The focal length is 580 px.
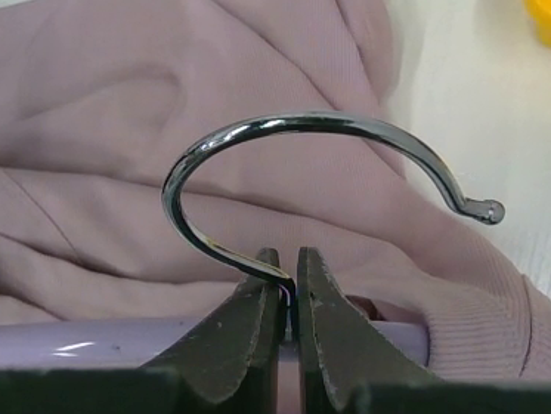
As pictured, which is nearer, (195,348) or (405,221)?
(195,348)

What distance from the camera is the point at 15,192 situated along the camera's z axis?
274 mm

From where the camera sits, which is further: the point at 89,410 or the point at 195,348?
the point at 195,348

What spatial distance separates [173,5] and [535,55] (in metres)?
0.182

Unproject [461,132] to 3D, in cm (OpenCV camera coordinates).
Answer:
(9.2, -3.7, 27.9)

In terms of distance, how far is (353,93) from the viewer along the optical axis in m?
0.264

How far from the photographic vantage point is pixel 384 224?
0.266m

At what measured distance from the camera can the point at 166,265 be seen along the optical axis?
277mm

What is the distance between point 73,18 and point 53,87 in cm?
3.9

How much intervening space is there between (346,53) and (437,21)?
6.3cm

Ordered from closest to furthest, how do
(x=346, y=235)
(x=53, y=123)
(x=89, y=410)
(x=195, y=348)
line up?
(x=89, y=410)
(x=195, y=348)
(x=346, y=235)
(x=53, y=123)

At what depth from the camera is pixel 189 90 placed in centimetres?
28.1

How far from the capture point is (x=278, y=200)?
0.275m

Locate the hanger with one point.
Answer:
(25,343)

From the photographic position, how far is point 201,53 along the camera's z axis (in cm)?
28.0

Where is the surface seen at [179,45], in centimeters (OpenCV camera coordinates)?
(-4.8, -8.2, 29.3)

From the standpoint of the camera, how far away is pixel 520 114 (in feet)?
0.897

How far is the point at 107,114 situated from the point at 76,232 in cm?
6.2
